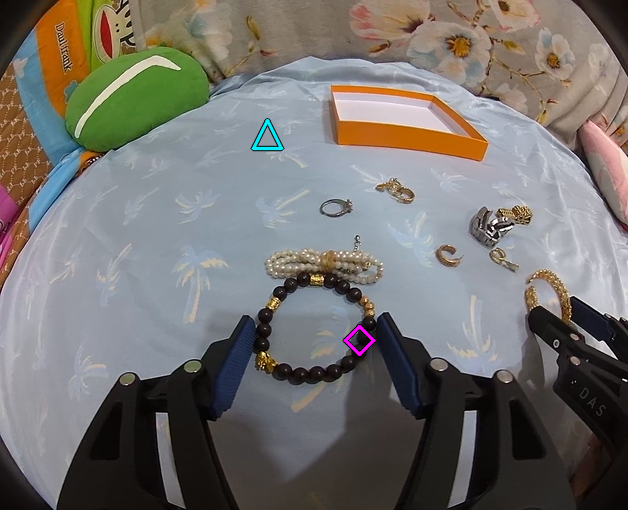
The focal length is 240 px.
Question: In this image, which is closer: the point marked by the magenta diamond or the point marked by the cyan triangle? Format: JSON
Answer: {"value": "point marked by the magenta diamond"}

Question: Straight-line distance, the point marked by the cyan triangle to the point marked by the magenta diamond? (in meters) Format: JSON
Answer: {"value_m": 0.274}

